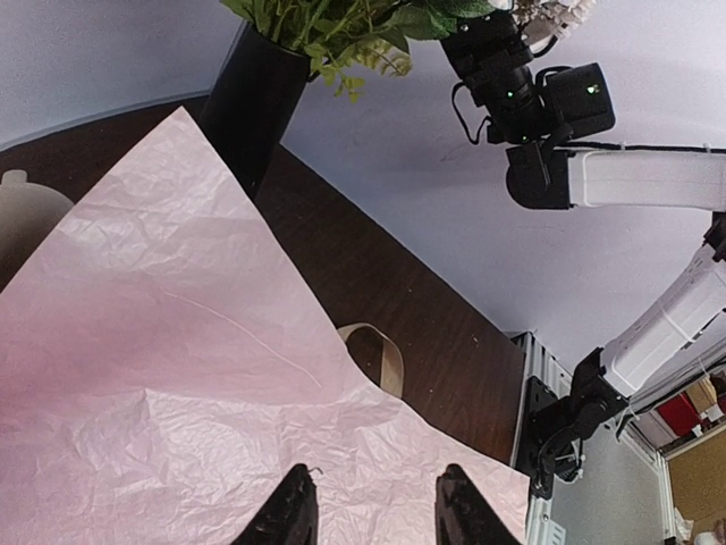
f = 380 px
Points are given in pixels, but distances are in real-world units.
Calculate the distance from the spot at <646, 242> to the spot at <398, 344>. Tell me briefly.
approx 42.7 cm

Taking the spot at <383, 385> as the closer one, how much farther is the spot at <505, 394>? Tell me briefly.
Roughly 10.5 cm farther from the camera.

Give the 3D distance separating the spot at <606, 516> and the spot at <545, 478>. Tell me briefly.
Approximately 18.7 cm.

Hey, which is nearer the camera, the spot at <646, 242> or the spot at <131, 58>? Answer in a sentence.
That would be the spot at <131, 58>.

